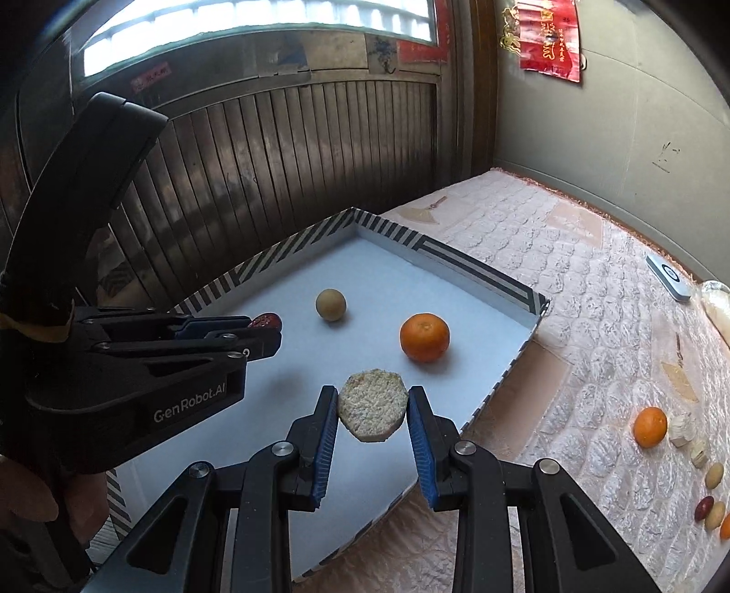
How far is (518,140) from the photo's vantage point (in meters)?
0.553

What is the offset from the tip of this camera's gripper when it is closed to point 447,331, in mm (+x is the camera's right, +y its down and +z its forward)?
(52, -32, 53)

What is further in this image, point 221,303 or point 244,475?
point 221,303

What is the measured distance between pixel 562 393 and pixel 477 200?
331mm

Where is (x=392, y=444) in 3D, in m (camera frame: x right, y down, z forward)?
(0.015, 0.072, 0.158)

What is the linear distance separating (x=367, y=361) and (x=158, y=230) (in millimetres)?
291

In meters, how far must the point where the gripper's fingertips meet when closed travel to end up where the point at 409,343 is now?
0.064

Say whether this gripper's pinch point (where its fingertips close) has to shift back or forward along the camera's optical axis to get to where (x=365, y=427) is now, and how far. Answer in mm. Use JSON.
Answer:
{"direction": "back", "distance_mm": 20}

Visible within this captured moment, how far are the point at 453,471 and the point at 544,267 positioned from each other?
11.08 inches

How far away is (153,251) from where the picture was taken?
0.261 meters

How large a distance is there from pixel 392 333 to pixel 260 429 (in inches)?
4.70

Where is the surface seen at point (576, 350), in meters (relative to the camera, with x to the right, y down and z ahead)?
(0.176, 0.022, 0.189)

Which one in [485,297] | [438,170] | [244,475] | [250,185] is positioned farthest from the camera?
[438,170]

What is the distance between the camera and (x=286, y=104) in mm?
283

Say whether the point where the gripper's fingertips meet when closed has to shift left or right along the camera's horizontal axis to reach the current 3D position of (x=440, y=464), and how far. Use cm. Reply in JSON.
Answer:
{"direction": "right", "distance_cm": 2.0}

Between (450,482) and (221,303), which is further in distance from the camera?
(221,303)

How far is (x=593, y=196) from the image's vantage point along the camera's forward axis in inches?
19.06

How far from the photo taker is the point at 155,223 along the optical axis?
0.249 metres

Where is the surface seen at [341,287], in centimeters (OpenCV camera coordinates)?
(-2.4, -3.4, 25.5)

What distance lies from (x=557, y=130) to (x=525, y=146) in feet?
0.364

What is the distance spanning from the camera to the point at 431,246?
243mm

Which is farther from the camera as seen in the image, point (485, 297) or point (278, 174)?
point (278, 174)

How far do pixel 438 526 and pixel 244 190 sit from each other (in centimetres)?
40.2

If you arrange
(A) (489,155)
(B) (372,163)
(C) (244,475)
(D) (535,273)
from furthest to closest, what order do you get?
(A) (489,155) → (B) (372,163) → (D) (535,273) → (C) (244,475)

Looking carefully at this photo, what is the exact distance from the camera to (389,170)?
48.7cm

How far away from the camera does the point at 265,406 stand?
179mm

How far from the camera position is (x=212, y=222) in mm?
307
